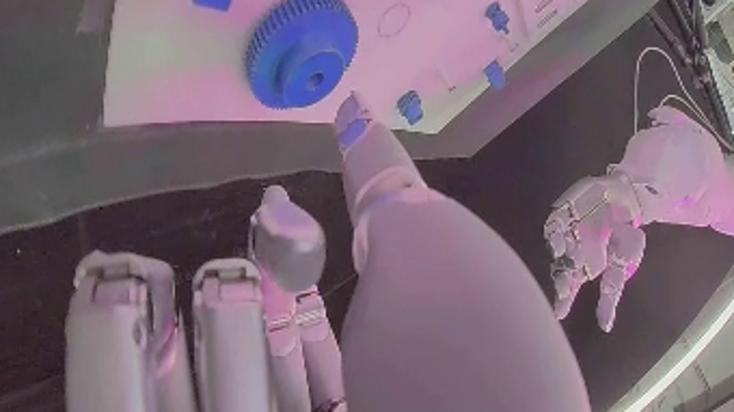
(1) Where along the depth axis is the blue gear at x=305, y=46, counting from the camera (centimeters)? Digits only.
Solution: 12.3
(2) How wide must the gripper open to fit around the blue gear at x=305, y=46 (centimeters)? Digits only.
Solution: 5.8
